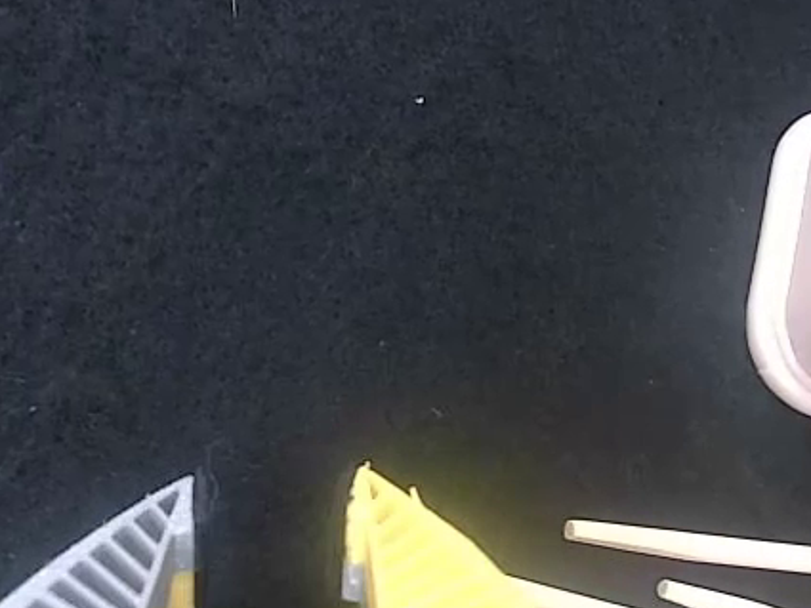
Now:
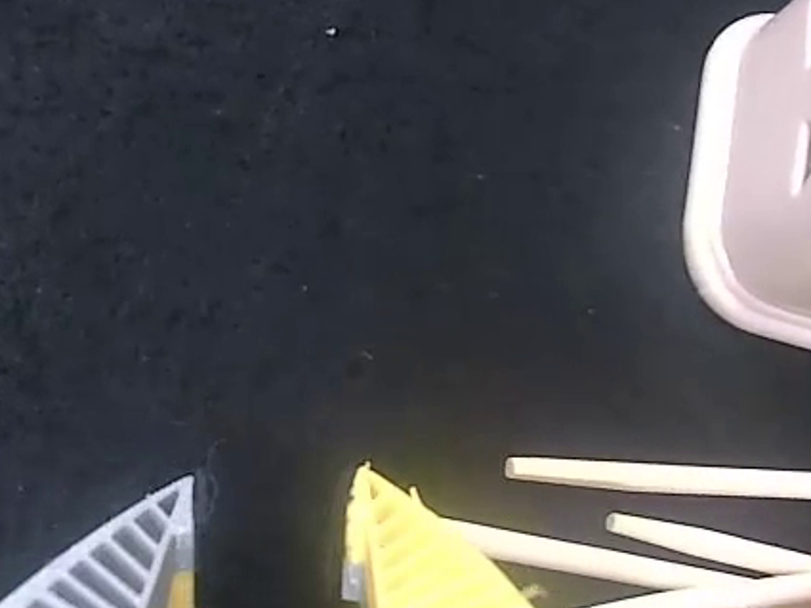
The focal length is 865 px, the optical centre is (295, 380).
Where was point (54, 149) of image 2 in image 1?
[155, 198]
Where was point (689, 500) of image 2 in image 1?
[740, 572]
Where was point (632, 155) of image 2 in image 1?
[699, 234]
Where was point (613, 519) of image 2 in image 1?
[665, 586]
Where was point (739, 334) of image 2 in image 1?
[798, 417]
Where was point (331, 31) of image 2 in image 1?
[419, 99]
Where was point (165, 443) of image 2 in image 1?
[242, 485]
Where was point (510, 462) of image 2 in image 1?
[569, 524]
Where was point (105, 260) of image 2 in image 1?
[196, 306]
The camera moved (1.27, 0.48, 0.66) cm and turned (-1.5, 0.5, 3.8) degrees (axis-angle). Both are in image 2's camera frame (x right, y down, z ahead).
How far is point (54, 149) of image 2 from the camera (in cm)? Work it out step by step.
Match in image 1: (155, 198)
Lens distortion: small
With the camera's turn undone = (155, 198) rotated by (1.5, -0.5, -3.8) degrees = (134, 184)
Parallax in x = 134 - 54 = 80 px
Pixels from centre = 134 - 295 = -161 px
Depth = (focal length * move right - pixels from centre * move ahead) / parallax = (865 * 1.27 - (-161) * 0.66) / 80 = (1098.55 - (-106.26)) / 80 = 1204.81 / 80 = 15.1 cm
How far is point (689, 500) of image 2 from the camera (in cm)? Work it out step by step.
Match in image 1: (740, 572)
Lens distortion: small
With the camera's turn undone = (740, 572) rotated by (1.5, -0.5, -3.8) degrees = (739, 518)
Parallax in x = 739 - 689 = 50 px
Pixels from centre = 739 - 295 = 444 px
Depth = (focal length * move right - pixels from centre * move ahead) / parallax = (865 * 1.27 - 444 * 0.66) / 50 = (1098.55 - 293.04) / 50 = 805.51 / 50 = 16.1 cm
